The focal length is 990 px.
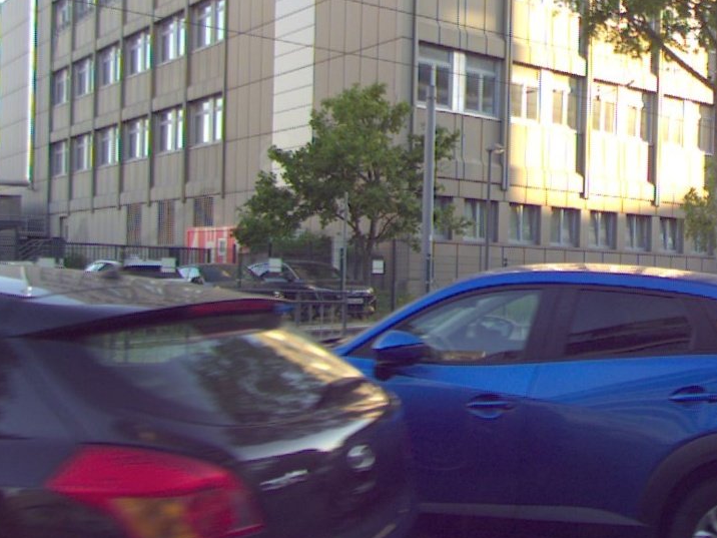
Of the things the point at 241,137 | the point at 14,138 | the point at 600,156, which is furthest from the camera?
the point at 14,138

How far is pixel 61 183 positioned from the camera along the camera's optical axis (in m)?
69.2

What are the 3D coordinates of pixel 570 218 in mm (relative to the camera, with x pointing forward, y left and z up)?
(40259, -8771, 1998)

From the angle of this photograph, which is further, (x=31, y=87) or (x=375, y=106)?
(x=31, y=87)

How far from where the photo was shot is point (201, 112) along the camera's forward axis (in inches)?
1996

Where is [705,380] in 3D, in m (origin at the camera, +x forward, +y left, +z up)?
(4.27, -1.55, -0.48)

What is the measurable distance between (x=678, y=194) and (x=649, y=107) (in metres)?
4.00

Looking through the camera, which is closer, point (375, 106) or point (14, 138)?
point (375, 106)

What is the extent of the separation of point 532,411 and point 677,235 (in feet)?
136

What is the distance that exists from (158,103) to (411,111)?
22.8 meters

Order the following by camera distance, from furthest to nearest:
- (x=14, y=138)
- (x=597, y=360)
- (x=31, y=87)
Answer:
(x=14, y=138) > (x=31, y=87) > (x=597, y=360)

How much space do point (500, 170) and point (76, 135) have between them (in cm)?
3822

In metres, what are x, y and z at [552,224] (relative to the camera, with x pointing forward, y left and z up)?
(39.76, -7.93, 1.73)

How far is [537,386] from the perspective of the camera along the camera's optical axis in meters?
4.56

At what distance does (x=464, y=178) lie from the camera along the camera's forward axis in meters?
36.7

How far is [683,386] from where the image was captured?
429 centimetres

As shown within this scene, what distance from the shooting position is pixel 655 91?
139 ft

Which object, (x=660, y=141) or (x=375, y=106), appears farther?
(x=660, y=141)

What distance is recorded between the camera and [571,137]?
39635mm

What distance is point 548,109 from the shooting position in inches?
1539

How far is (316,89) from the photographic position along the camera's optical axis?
4028cm

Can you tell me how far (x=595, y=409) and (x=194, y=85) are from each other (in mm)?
47680

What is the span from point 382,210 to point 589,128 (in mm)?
11969
